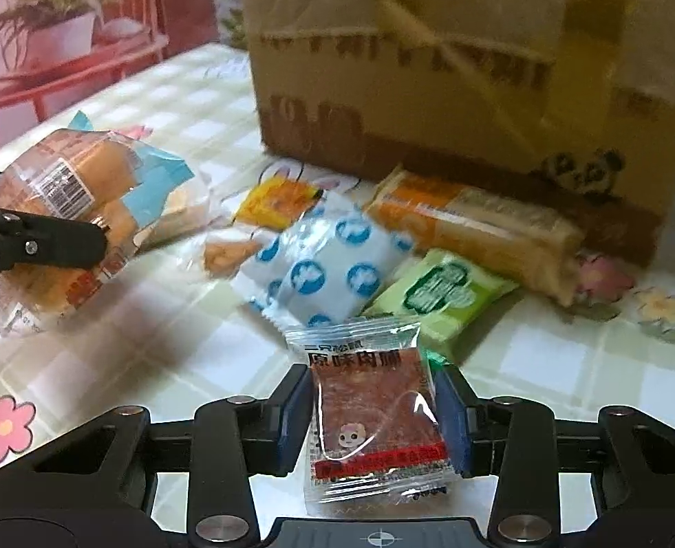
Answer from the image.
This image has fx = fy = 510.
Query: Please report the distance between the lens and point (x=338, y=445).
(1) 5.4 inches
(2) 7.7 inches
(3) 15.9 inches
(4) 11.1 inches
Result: 1
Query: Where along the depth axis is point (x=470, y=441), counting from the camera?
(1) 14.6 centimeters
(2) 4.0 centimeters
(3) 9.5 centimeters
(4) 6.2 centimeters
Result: 3
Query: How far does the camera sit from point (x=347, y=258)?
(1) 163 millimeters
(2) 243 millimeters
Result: 2
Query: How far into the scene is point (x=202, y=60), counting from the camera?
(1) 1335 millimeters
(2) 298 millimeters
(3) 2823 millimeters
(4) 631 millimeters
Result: 4
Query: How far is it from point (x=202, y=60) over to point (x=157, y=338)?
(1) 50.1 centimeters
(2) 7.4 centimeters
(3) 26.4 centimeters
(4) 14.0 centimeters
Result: 1
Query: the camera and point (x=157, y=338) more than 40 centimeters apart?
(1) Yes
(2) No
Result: 2
